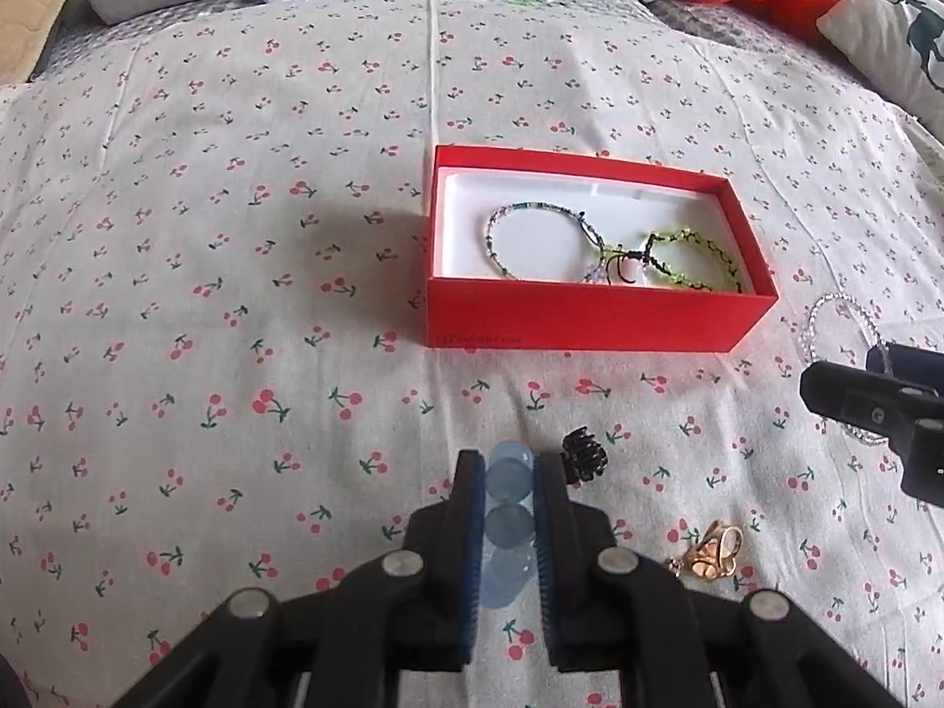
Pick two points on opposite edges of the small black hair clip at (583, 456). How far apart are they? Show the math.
Actual size ≈ 2.4 cm
Edges: (578, 429), (589, 481)
Apparent size = sqrt((589 - 578)^2 + (481 - 429)^2) = 53 px
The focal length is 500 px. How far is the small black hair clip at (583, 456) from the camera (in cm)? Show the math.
Distance from the camera = focal length * actual size / apparent size = 500 * 2.4 / 53 = 22.6 cm
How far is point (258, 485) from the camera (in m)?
0.192
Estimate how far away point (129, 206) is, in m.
0.271
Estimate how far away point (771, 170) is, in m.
0.399
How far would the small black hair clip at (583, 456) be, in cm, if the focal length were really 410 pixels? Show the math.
Distance from the camera = focal length * actual size / apparent size = 410 * 2.4 / 53 = 18.6 cm
